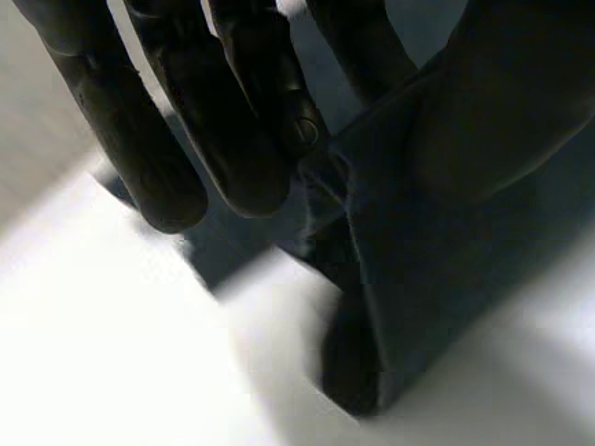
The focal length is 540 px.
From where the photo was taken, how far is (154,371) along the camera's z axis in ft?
1.066

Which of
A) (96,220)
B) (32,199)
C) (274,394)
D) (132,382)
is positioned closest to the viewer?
(274,394)

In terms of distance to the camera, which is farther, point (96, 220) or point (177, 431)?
point (96, 220)

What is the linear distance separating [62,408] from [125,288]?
0.307 feet

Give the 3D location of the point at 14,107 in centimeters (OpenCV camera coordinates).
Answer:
(-32.8, -13.4, 63.4)

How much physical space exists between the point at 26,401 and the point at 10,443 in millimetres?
31

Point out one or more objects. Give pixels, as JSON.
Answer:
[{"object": "bunched cloth", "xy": [410, 271]}]

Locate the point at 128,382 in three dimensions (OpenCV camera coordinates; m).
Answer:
(-0.103, 0.097, 0.331)

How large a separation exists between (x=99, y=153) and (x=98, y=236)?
0.727 feet

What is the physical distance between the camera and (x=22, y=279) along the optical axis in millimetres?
539

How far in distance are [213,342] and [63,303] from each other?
201 mm

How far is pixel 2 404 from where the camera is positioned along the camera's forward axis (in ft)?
1.302

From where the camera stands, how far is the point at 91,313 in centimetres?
41.4

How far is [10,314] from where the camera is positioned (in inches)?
19.54

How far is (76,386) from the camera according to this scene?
360mm

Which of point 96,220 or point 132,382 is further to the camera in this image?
point 96,220

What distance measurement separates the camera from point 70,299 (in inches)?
17.69

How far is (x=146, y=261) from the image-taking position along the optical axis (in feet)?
1.376
